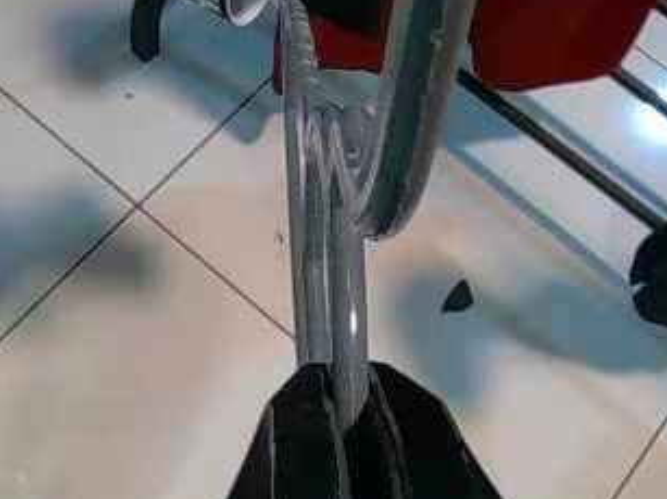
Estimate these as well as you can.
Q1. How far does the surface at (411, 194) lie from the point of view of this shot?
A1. 83 mm from the camera.

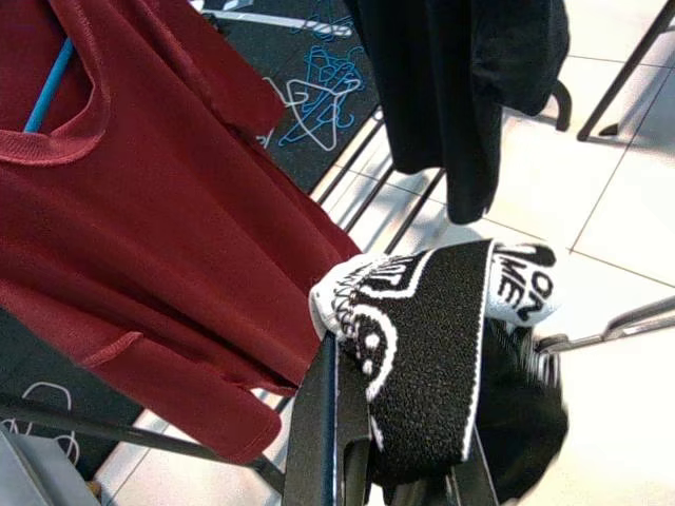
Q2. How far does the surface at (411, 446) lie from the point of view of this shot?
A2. 65 mm from the camera.

